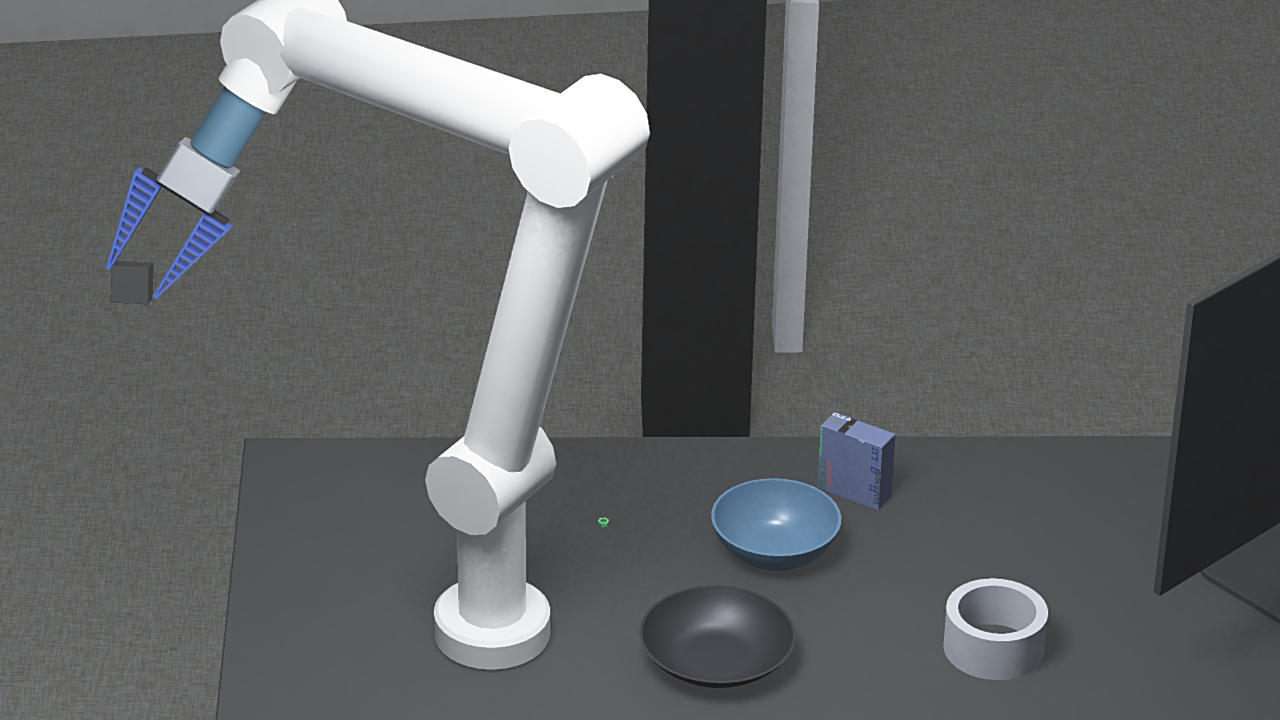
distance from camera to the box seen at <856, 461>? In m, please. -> I'd estimate 3.88 m.
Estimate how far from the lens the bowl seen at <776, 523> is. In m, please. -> It's about 3.86 m away.
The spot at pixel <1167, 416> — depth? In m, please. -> I'd estimate 5.41 m.
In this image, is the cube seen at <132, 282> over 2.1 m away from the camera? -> Yes
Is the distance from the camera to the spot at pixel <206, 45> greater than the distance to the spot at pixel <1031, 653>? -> Yes
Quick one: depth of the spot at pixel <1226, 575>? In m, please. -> Around 3.80 m.
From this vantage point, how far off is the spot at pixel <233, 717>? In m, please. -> I'd estimate 3.61 m.
